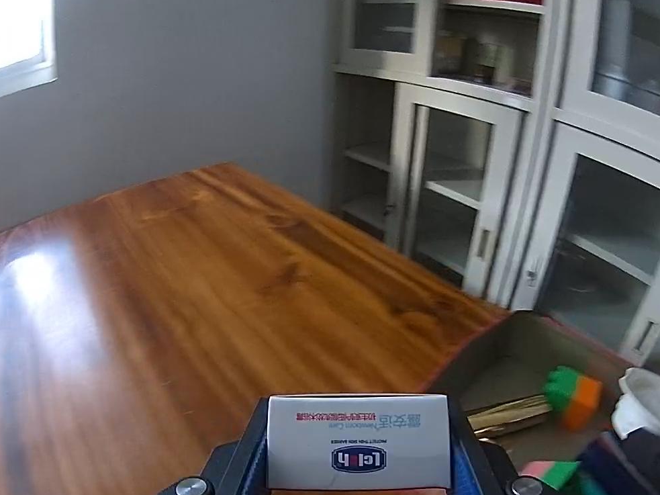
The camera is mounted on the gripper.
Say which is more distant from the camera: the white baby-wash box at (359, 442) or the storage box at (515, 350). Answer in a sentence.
Measured from the camera, the farther of the white baby-wash box at (359, 442) and the storage box at (515, 350) is the storage box.
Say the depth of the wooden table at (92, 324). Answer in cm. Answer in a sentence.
The range from the camera to the wooden table at (92, 324) is 36.0 cm.
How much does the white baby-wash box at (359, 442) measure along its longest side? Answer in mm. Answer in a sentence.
Based on the photo, the length of the white baby-wash box at (359, 442) is estimated at 47 mm.
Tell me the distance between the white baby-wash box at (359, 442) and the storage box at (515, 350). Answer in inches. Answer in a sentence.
The white baby-wash box at (359, 442) and the storage box at (515, 350) are 11.3 in apart.
